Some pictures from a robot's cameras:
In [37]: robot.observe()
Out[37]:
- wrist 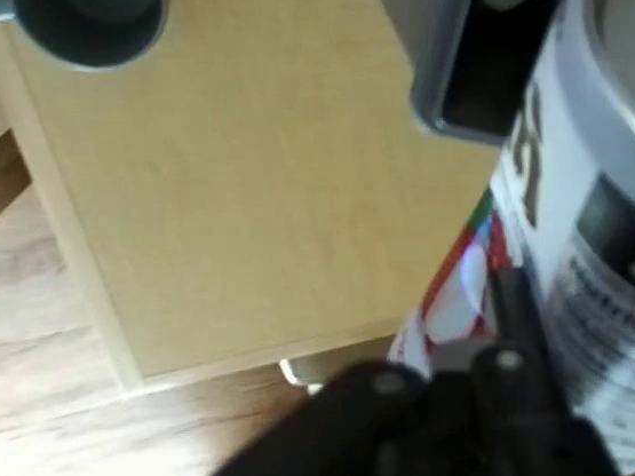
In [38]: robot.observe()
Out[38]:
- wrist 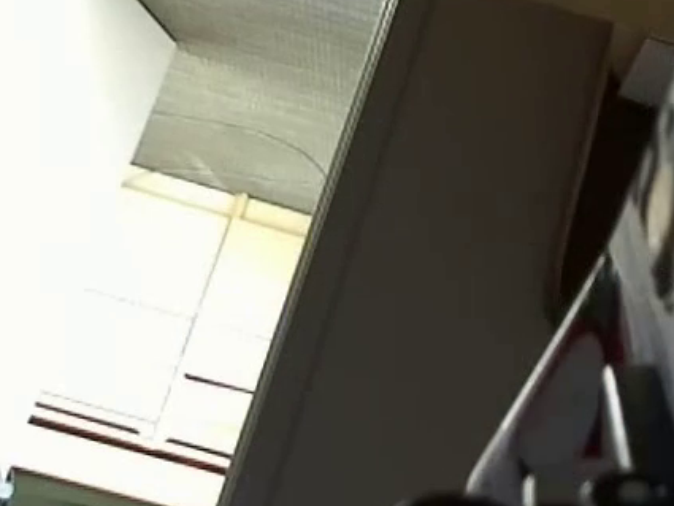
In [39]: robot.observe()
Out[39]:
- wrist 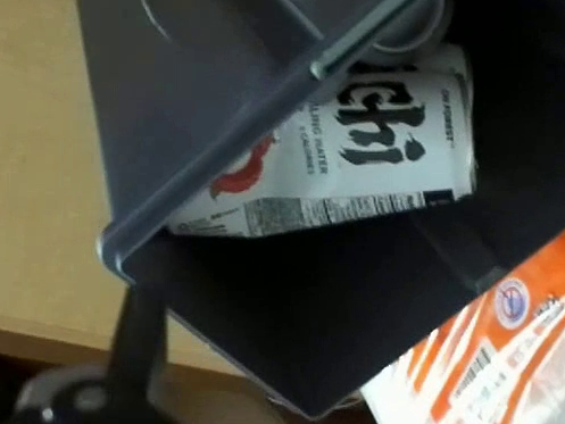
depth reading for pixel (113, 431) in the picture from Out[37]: 74.5 inches
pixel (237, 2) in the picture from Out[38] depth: 100.9 inches
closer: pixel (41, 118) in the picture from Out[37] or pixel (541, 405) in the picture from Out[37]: pixel (541, 405) in the picture from Out[37]
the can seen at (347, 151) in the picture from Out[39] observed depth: 13.8 inches
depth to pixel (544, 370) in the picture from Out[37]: 4.8 inches
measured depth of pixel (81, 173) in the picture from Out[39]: 27.7 inches
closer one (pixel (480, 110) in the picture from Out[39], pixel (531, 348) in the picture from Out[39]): pixel (480, 110) in the picture from Out[39]
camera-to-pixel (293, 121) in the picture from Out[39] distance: 13.8 inches
